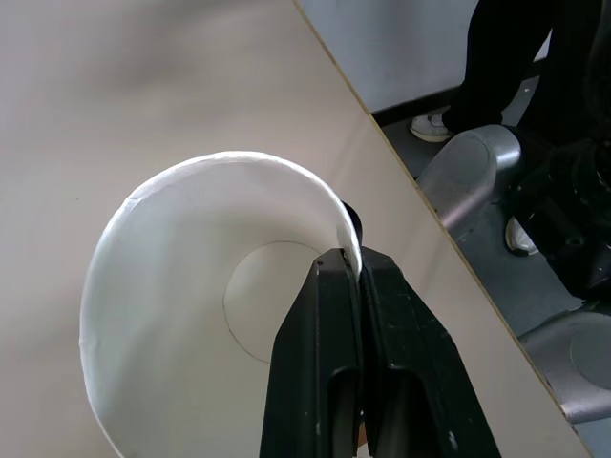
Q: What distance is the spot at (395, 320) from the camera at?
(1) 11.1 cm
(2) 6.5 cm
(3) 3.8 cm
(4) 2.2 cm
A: 2
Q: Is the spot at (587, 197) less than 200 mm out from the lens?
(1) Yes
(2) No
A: 2
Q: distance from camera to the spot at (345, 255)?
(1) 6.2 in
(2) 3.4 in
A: 2
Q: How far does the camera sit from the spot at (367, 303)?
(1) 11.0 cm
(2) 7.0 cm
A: 2
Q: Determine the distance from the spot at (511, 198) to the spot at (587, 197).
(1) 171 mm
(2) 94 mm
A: 2
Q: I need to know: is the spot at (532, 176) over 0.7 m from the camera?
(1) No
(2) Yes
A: 1
